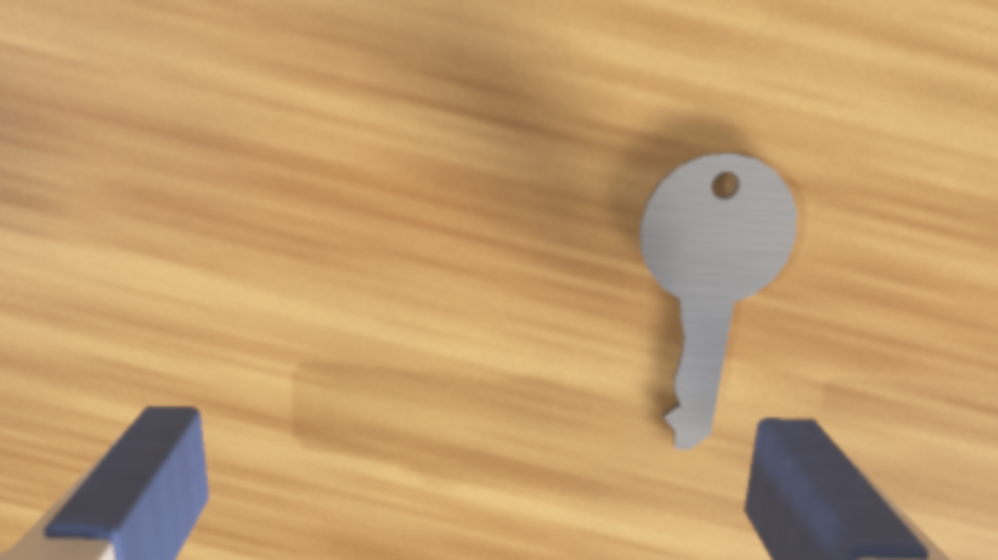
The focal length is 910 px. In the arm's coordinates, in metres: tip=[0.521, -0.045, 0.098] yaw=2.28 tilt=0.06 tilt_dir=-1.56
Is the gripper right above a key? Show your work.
Key: pixel (713, 266)
Spot straight below the gripper: (479, 407)
Gap right in the picture: about 0.033 m
Gap up in the picture: about 0.024 m
Picture right, in the arm's axes = (cos(yaw), sin(yaw)) = (cos(2.28), sin(2.28)) = (-0.651, 0.759)
Picture up, in the arm's axes = (-sin(yaw), cos(yaw)) = (-0.759, -0.651)
Move = gap right * picture right + gap up * picture up = 0.033 * (-0.651, 0.759) + 0.024 * (-0.759, -0.651) = (-0.040, 0.009) m
Target = tip + move = (0.521, -0.045) + (-0.040, 0.009) = (0.481, -0.036) m
Length of the move = sqrt((-0.040)^2 + 0.009^2) = 0.041 m
Lined up (within 0.02 m)? 0.041 >= 0.02, so no
